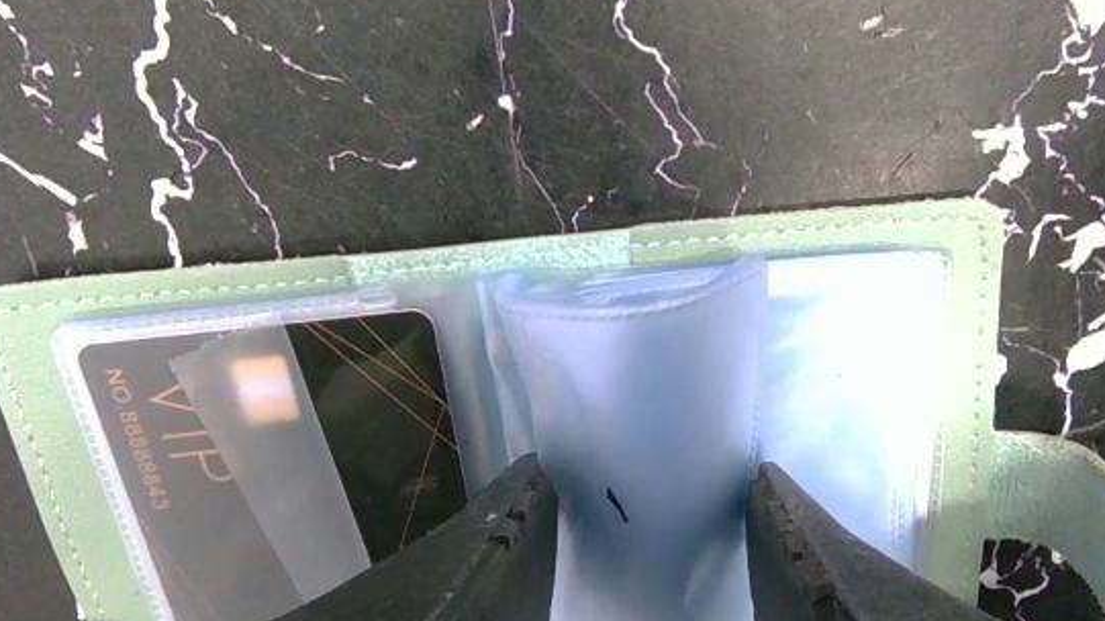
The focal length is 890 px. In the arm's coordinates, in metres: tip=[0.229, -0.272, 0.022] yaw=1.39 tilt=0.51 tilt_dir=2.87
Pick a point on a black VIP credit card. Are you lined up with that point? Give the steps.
Black VIP credit card: pixel (362, 356)
Where the gripper would land: (648, 479)
Offset right in the image ≈ -0.045 m
Offset up in the image ≈ 0.022 m
Image right, in the arm's axes = (cos(yaw), sin(yaw)) = (cos(1.39), sin(1.39)) = (0.180, 0.984)
Image up, in the arm's axes = (-sin(yaw), cos(yaw)) = (-0.984, 0.180)
Move = offset right · image right + offset up · image up = -0.045 · (0.180, 0.984) + 0.022 · (-0.984, 0.180) = (-0.030, -0.040) m
Target = tip + move = (0.229, -0.272) + (-0.030, -0.040) = (0.199, -0.312) m
Distance to move = √((-0.030)² + (-0.040)²) = 0.050 m
Lined up (within 0.02 m)? 0.050 ≥ 0.02, so no
